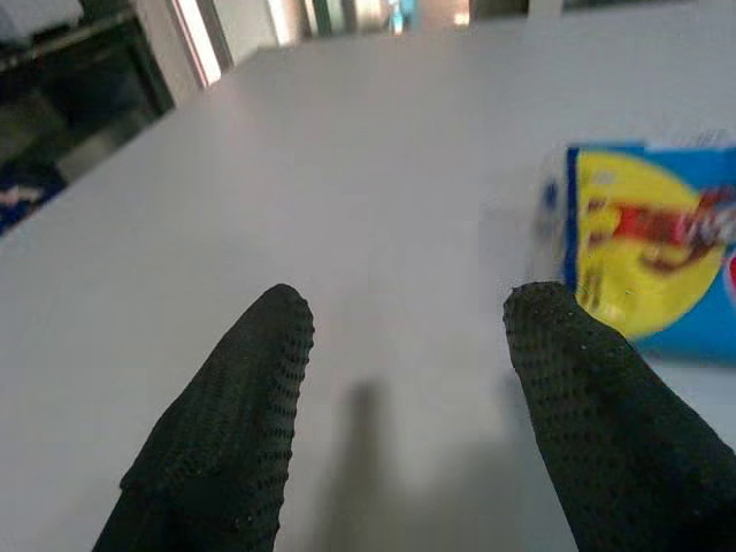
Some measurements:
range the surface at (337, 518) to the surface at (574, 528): 0.088 m.
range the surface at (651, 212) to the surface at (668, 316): 0.043 m.
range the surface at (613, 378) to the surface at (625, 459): 0.011 m.
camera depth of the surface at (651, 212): 0.168 m.
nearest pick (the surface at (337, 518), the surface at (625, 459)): The surface at (625, 459).
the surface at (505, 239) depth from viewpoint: 0.229 m.
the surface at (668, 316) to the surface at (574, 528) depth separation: 0.072 m.
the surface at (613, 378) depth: 0.067 m.
